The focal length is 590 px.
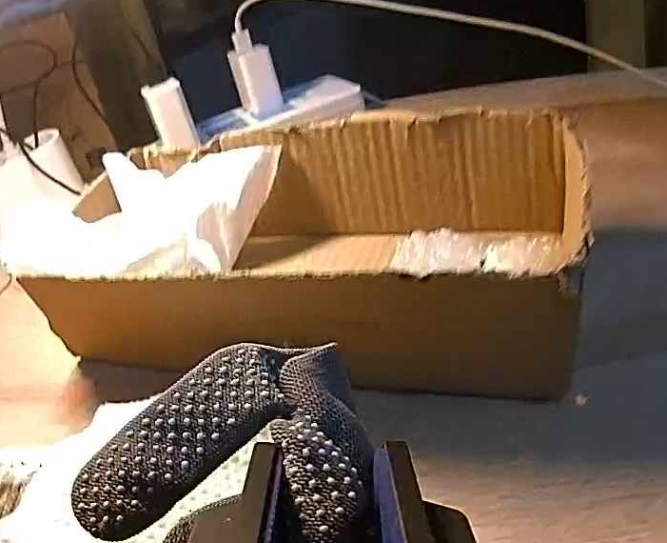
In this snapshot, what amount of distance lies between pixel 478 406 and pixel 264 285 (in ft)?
0.311

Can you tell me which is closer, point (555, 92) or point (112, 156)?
point (112, 156)

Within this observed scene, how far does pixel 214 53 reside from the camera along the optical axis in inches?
28.44

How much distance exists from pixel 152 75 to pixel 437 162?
16.53 inches

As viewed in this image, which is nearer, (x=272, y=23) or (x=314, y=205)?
(x=314, y=205)

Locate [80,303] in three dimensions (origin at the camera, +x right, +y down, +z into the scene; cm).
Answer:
(-11.8, 1.4, 25.6)

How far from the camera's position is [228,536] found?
0.083 metres

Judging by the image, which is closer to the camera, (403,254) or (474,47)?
(403,254)

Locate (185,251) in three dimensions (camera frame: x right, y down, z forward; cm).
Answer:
(-7.4, -1.0, 28.6)

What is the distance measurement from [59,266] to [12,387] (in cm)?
10.7

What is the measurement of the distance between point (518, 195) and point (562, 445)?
0.138m

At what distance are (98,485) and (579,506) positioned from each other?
0.493 ft

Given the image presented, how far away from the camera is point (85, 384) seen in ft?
0.947

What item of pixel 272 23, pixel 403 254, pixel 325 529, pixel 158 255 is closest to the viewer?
pixel 325 529

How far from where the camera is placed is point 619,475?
0.582ft

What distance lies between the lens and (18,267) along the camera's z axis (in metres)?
0.258

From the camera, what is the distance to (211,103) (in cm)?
70.7

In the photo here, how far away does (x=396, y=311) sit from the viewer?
7.79 inches

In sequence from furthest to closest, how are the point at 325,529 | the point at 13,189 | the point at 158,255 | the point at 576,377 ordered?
the point at 13,189, the point at 158,255, the point at 576,377, the point at 325,529

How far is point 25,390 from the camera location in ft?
0.968

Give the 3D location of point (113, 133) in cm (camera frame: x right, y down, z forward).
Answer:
(-21.4, -13.7, 53.6)

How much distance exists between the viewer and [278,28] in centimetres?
80.4

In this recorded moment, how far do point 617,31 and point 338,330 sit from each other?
83.3 cm
